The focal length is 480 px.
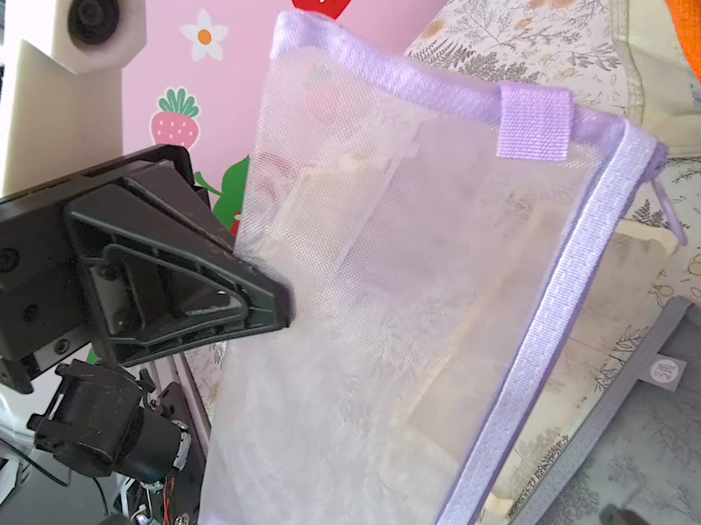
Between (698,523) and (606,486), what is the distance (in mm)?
48

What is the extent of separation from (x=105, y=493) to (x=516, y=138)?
63.4cm

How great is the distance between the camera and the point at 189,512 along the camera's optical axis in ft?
1.54

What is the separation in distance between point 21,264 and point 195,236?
0.154 ft

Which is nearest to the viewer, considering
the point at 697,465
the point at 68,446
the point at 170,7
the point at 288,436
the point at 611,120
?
the point at 611,120

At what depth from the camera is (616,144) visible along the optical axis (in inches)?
5.00

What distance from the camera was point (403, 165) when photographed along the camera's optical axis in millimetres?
136

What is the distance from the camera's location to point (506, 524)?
0.31 meters

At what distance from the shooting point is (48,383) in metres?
0.43

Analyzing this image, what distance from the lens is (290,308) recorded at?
152mm

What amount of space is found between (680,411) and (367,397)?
0.24 metres

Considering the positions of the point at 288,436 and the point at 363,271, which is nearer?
the point at 363,271

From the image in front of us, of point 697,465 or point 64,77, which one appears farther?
point 697,465

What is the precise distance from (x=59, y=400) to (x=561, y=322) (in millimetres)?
440

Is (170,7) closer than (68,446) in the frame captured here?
No

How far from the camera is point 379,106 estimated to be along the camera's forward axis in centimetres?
13.5

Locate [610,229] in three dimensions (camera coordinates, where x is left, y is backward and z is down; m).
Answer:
(-0.073, -0.132, -0.009)

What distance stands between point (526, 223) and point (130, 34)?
0.13m

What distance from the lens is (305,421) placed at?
0.17m

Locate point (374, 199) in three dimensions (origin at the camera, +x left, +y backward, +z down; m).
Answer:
(-0.007, -0.140, -0.017)

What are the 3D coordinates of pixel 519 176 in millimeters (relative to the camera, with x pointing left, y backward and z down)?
(-47, -132, -22)

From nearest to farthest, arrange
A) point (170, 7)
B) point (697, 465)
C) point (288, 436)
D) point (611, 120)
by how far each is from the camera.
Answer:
point (611, 120) → point (288, 436) → point (697, 465) → point (170, 7)

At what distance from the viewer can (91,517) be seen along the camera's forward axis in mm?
573
